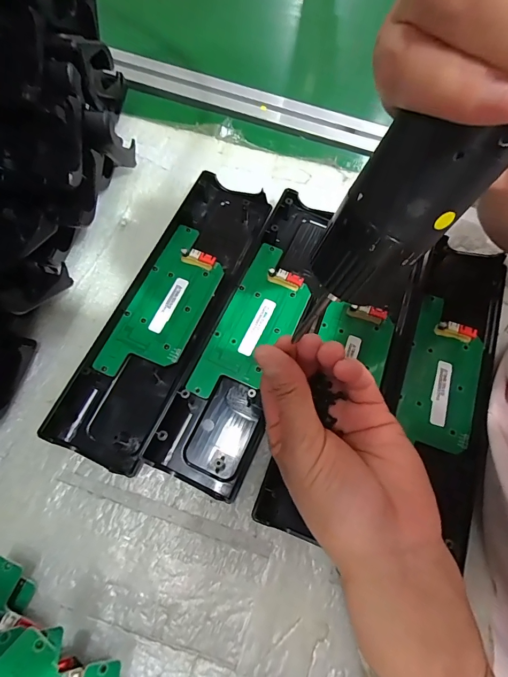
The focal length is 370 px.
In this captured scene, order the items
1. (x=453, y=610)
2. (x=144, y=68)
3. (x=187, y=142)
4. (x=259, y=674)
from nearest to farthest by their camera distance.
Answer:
(x=453, y=610) < (x=259, y=674) < (x=187, y=142) < (x=144, y=68)

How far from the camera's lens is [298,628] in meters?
0.223

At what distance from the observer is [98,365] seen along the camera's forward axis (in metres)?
0.268

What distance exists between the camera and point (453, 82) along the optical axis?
0.271 ft

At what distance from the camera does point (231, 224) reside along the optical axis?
0.326 meters

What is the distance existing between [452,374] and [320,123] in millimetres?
291

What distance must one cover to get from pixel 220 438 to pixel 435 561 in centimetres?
14.5

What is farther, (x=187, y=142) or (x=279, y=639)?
(x=187, y=142)

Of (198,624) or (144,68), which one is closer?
(198,624)

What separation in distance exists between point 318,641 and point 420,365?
0.192 meters

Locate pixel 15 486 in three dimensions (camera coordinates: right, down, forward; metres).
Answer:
(-0.159, 0.099, 0.246)

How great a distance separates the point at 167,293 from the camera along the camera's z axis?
0.290 metres

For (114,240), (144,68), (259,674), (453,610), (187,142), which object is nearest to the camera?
(453,610)

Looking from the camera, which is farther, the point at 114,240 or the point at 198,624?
the point at 114,240

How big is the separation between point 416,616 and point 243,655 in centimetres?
11.9

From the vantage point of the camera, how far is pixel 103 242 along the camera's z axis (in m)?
0.318

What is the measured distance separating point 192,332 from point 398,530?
18.5 centimetres

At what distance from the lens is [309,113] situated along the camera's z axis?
0.396 m

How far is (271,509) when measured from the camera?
0.796 ft

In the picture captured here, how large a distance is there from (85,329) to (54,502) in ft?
0.407

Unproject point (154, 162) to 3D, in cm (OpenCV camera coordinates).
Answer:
(-9.5, -16.7, 35.0)

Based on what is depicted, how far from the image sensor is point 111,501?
9.68 inches

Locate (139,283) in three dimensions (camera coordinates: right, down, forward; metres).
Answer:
(-0.091, -0.044, 0.294)
